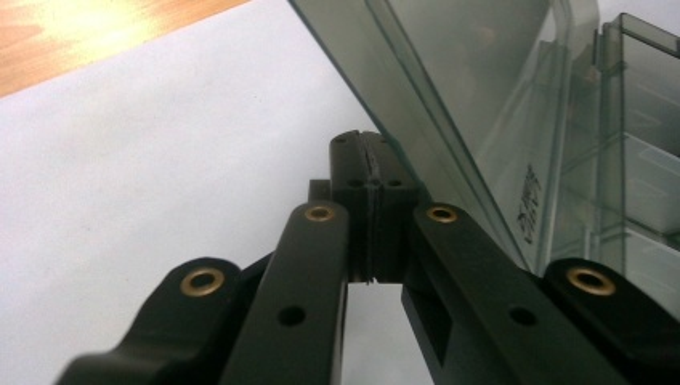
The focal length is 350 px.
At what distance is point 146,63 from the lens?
164 millimetres

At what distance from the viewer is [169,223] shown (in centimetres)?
13.2

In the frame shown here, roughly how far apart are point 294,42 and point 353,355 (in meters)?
0.16

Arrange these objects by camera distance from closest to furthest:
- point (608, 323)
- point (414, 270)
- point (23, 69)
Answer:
point (608, 323) < point (414, 270) < point (23, 69)

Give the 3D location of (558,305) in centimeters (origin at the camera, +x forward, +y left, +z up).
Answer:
(6.1, -3.9, -2.0)

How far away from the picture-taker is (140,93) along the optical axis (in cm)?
15.6

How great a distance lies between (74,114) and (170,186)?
2.12 inches

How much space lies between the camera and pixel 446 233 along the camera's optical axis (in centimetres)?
7.3

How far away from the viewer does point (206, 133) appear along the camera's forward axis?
0.502 feet

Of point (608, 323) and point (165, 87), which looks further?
point (165, 87)

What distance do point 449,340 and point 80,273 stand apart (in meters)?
0.12

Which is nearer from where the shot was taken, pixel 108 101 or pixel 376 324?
pixel 376 324

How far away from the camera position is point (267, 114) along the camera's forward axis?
16.4 cm

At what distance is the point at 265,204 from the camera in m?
0.14

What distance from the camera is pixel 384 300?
13.4 centimetres

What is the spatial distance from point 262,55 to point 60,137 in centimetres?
9.7

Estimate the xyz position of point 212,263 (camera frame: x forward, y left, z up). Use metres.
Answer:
(0.069, 0.025, -0.014)

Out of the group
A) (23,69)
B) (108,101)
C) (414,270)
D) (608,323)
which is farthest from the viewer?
(23,69)

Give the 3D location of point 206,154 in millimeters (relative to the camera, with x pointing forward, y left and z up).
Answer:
(148, 57, 16)

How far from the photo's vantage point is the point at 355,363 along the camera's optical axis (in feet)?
0.40

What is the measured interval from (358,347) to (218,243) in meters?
0.07

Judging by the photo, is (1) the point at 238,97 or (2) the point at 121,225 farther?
(1) the point at 238,97

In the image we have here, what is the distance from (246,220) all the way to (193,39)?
0.343 feet
